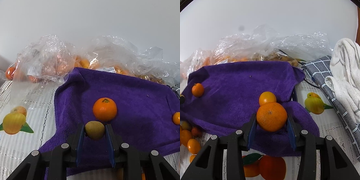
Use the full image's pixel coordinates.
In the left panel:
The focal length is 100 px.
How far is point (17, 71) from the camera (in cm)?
13.4
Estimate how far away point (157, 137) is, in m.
0.166
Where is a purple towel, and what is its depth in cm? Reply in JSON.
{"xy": [136, 102], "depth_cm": 23.4}
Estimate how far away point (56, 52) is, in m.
0.221
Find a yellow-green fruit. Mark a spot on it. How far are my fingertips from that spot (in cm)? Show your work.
Where the fingertips would meet: pixel (94, 127), depth: about 13.1 cm
Yellow-green fruit: pixel (95, 129), depth: about 10.9 cm
Forward = object depth - fingertip depth = 10.9 - 13.1 = -2.2 cm
Right of the fingertips: about 0.1 cm
Down from the fingertips: about -0.3 cm
Straight-line distance = sqrt(forward^2 + right^2 + down^2) = sqrt((-2.2)^2 + 0.1^2 + (-0.3)^2) = 2.2 cm
